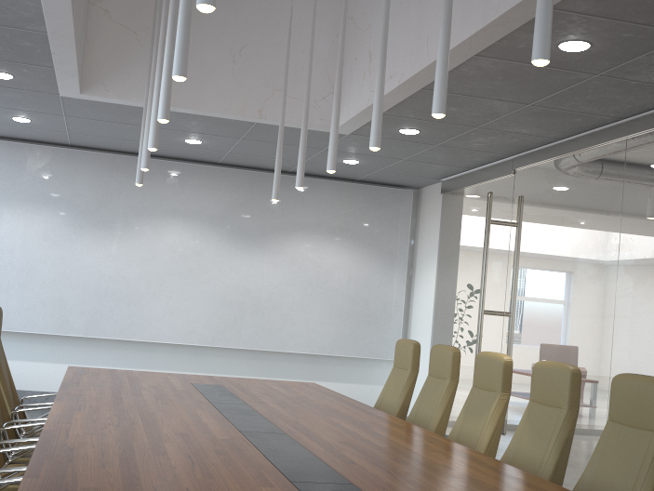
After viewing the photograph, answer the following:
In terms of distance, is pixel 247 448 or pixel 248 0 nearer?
pixel 247 448

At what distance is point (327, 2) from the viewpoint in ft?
28.6

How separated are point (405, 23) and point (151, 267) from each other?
5511 millimetres

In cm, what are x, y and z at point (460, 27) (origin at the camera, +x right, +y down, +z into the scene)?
(91, -149, 578)

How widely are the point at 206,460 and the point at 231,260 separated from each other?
786cm

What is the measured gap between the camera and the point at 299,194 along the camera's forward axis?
38.1 feet

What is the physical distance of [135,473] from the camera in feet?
10.2

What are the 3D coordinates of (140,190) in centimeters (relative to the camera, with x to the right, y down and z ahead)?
(-252, -75, 1102)

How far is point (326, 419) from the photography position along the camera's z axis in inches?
206

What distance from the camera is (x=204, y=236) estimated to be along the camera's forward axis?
11.2 m

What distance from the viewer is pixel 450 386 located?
6272mm

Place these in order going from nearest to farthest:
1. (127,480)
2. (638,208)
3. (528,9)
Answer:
(127,480) < (528,9) < (638,208)

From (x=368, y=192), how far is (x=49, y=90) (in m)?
5.18

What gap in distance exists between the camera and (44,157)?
35.1 ft

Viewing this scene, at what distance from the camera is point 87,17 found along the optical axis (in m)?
8.04

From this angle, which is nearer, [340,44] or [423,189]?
[340,44]

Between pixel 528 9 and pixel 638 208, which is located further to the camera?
pixel 638 208

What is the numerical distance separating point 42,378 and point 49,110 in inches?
151

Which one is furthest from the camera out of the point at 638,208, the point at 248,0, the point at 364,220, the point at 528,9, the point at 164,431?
the point at 364,220

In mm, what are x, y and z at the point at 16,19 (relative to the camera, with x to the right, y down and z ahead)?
(-2260, -1642, 5942)

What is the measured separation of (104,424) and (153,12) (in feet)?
17.0

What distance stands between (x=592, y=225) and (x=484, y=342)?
91.8 inches

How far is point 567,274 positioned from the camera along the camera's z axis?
26.7ft
